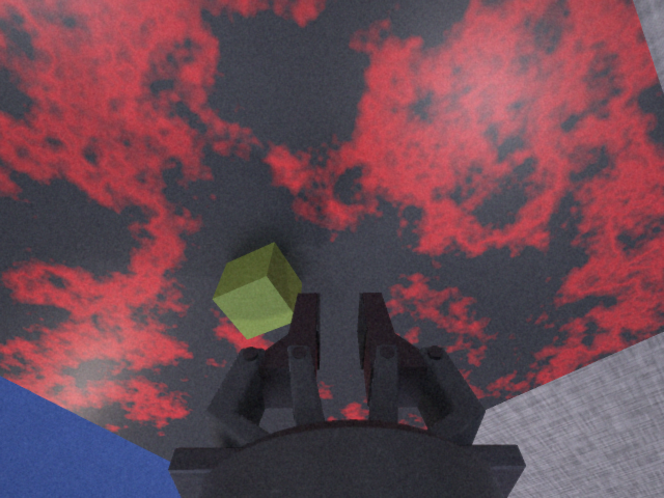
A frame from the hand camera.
1. Could you work out the distance between the cube at (258, 292) and the spot at pixel (360, 182)?
A: 14 cm
B: 2 cm
C: 4 cm
D: 7 cm
D
2. The spot at pixel (387, 67) to the spot at pixel (593, 468), how far?
A: 25 cm
B: 37 cm
B
3. Depth reading at the cube at (258, 292)?
A: 10 cm
B: 18 cm
B
4. How far does the spot at pixel (593, 468) lie from the point of view of this shot?
A: 32 cm
B: 71 cm
A
5. Could you work out the distance between the spot at pixel (302, 270) and the spot at pixel (657, 472)?
A: 114 cm
B: 54 cm
C: 37 cm
D: 79 cm
C
6. Is the spot at pixel (302, 270) nearer to the point the photo was taken from than the spot at pixel (387, 67)?
A: No
B: Yes
A
7. which is nearer, the spot at pixel (323, 139) or the spot at pixel (657, 472)
A: the spot at pixel (657, 472)
B: the spot at pixel (323, 139)
B
8. Camera distance of the spot at pixel (360, 182)?
A: 18 cm
B: 27 cm
C: 12 cm
A
